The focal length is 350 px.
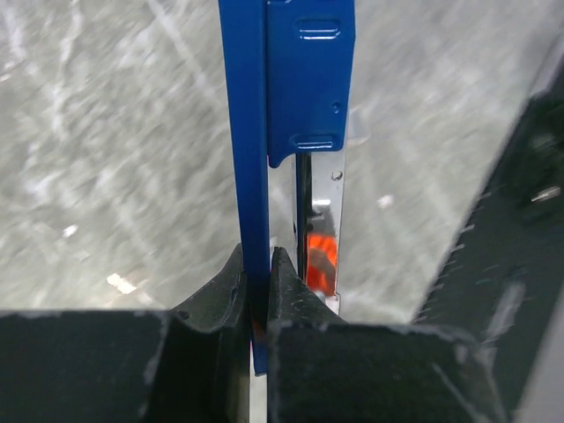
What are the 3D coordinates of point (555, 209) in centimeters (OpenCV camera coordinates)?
(26.2, -0.4, 32.6)

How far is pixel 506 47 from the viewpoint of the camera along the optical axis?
0.357m

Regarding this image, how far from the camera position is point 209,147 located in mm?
270

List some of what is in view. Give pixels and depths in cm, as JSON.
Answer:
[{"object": "orange pusher", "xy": [321, 256], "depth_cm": 12.6}]

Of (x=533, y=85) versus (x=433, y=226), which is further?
(x=533, y=85)

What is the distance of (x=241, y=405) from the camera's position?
2.85 inches

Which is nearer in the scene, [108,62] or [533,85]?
[108,62]

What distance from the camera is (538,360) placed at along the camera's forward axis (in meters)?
0.298

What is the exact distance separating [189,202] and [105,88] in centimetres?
10.8

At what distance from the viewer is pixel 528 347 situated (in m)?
0.296

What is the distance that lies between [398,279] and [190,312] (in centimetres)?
24.1

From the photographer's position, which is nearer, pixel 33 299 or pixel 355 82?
pixel 33 299

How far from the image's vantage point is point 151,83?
268mm

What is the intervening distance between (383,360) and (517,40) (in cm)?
45.4

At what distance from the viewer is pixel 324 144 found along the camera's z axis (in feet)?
0.308

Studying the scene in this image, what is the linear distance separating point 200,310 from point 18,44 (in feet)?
0.935

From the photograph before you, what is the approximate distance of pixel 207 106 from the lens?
10.83 inches

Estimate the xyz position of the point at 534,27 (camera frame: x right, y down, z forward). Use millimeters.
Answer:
(275, -202, 371)
